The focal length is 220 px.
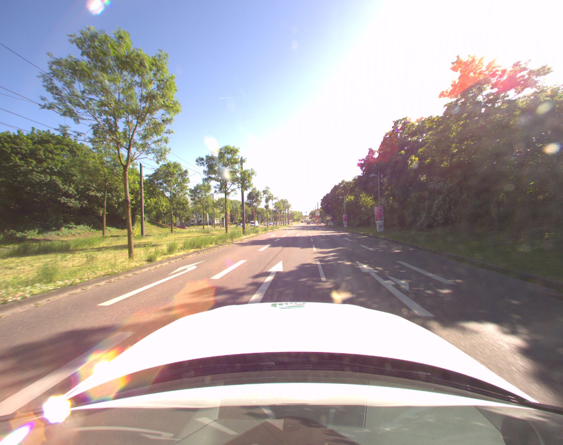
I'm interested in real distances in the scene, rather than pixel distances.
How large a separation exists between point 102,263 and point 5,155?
3066 cm

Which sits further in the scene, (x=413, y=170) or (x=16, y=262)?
(x=413, y=170)

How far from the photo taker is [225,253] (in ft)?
35.9

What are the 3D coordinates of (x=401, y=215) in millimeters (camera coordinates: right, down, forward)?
(13821, -822, 24673)

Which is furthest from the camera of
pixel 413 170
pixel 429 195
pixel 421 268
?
pixel 429 195

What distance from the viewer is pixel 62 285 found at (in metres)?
5.00

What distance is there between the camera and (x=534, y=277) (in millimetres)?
5152

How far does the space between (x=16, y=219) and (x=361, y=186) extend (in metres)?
39.3

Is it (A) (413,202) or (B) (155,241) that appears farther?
(A) (413,202)

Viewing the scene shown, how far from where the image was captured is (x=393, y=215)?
2905cm

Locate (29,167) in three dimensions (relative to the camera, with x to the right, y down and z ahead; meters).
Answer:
(-24.68, -5.36, 21.69)

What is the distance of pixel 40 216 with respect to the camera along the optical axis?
28.1m

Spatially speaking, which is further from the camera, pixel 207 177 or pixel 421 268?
pixel 207 177

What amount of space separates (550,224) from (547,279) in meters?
7.63

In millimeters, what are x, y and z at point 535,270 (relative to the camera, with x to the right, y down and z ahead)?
(6579, 1214, 5502)

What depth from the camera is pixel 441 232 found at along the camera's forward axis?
619 inches

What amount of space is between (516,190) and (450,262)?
384 inches

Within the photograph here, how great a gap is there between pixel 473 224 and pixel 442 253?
8.05 m

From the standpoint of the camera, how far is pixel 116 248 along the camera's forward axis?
12.9 metres

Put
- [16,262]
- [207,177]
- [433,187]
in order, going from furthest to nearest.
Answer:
1. [433,187]
2. [207,177]
3. [16,262]

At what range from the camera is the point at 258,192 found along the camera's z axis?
2861 cm

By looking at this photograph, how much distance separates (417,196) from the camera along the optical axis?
24612 mm

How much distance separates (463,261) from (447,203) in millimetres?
11864
